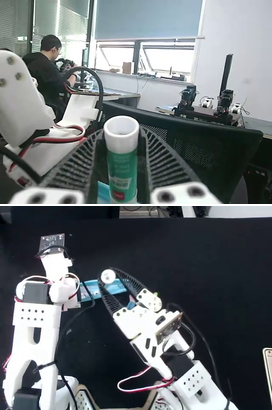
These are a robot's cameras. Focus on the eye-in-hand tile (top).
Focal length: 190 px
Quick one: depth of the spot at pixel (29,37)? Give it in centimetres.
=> Looks like 273.6 cm.
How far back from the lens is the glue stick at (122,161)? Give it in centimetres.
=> I'd say 12.0 cm.
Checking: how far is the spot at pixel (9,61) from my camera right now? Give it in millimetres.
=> 110 mm, roughly.
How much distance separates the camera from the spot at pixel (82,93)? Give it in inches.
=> The depth is 7.4 in.
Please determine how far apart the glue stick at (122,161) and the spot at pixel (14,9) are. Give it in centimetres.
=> approx 316.0 cm
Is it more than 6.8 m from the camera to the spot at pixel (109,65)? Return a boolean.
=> False
